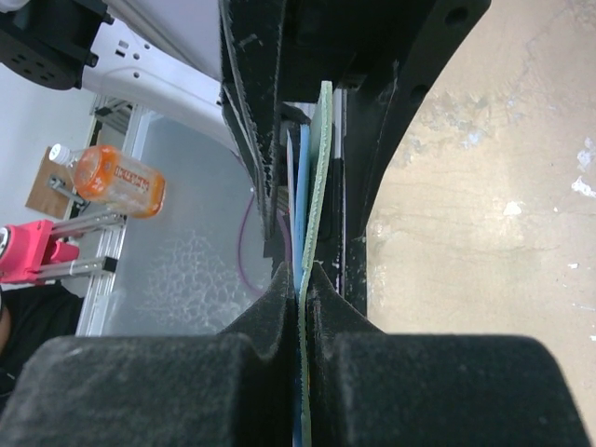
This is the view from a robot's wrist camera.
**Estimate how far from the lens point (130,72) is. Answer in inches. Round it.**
Estimated at 14 inches.

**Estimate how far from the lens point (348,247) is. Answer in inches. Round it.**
Estimated at 20 inches.

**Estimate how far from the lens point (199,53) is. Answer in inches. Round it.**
Estimated at 28 inches.

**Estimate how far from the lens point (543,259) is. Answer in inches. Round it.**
Estimated at 15 inches.

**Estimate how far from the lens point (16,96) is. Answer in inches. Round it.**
Estimated at 92 inches.

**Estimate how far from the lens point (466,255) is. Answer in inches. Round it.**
Estimated at 17 inches.

